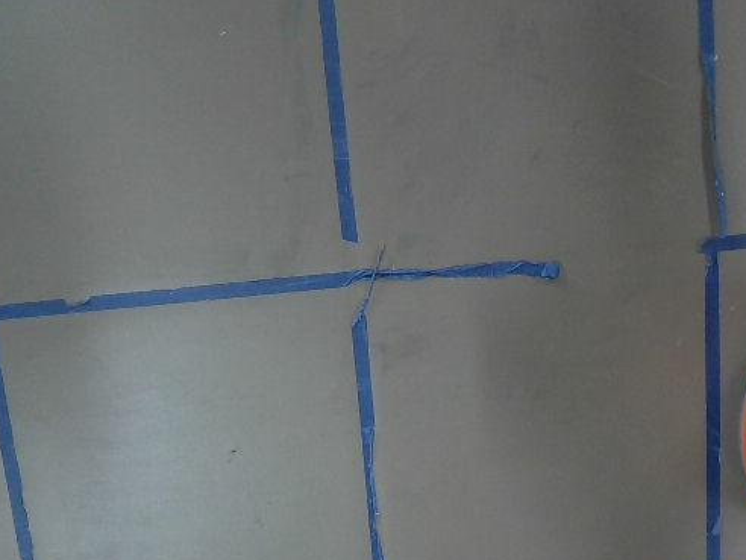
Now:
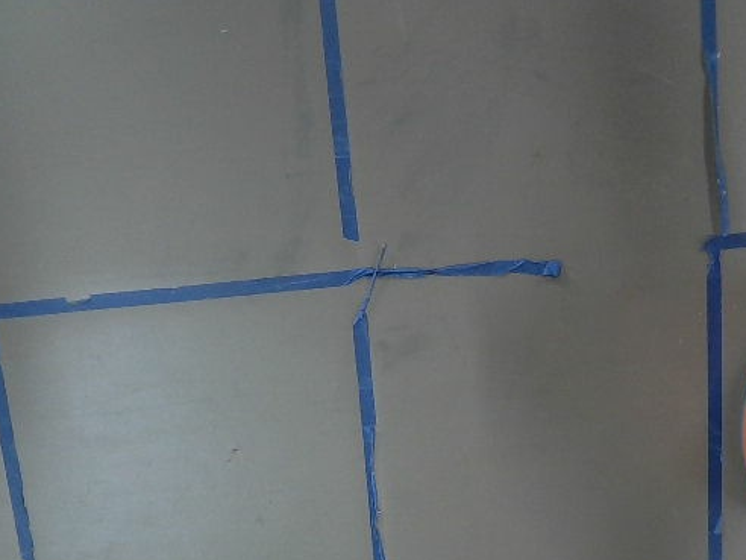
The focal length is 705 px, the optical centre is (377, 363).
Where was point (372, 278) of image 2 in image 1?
[370, 279]
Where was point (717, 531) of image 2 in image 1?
[716, 532]
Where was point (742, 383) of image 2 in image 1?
[740, 384]
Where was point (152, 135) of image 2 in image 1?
[151, 137]
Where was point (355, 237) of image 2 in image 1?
[354, 238]
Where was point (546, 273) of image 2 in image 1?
[544, 275]
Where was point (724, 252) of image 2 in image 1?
[721, 254]
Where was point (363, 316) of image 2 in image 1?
[361, 317]
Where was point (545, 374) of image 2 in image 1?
[543, 375]
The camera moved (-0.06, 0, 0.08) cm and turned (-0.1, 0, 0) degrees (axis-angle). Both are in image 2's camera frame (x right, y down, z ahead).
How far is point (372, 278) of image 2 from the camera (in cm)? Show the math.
In image 1: (370, 279)
Lens distortion: small
Corrected for the turn = (370, 279) rotated by (0.1, 0, 0) degrees = (370, 278)
Disparity in x = 370 - 372 = -2 px, too small to triangulate
Depth by eye ~ 46.3 cm
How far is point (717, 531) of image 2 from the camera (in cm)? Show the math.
In image 1: (716, 532)
Lens distortion: small
Corrected for the turn = (716, 532) rotated by (0.1, 0, 0) degrees = (716, 531)
Disparity in x = 716 - 717 = -1 px, too small to triangulate
Depth by eye ~ 50.0 cm
